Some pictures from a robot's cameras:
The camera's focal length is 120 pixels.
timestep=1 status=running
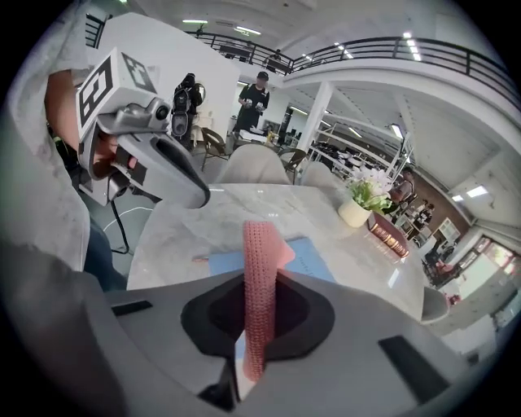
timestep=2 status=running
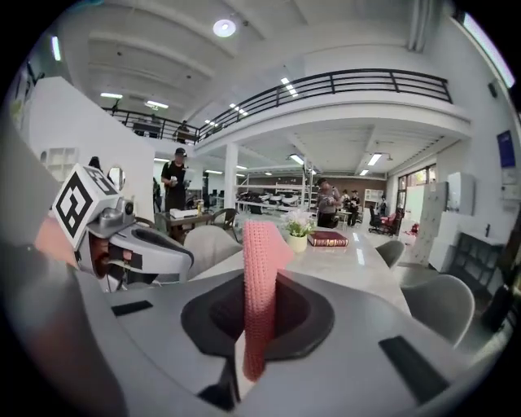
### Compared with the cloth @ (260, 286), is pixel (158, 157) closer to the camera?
no

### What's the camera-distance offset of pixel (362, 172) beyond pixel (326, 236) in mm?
3607 millimeters more distance.

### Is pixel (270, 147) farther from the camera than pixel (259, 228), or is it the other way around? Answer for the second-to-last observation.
Pixel (270, 147) is deeper.

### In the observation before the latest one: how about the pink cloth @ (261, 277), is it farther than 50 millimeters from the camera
yes

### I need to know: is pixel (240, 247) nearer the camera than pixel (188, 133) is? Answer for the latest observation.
yes

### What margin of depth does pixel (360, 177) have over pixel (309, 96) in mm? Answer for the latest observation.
Just about 2353 millimeters.

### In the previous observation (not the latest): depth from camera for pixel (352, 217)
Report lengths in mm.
Approximately 379 millimeters.

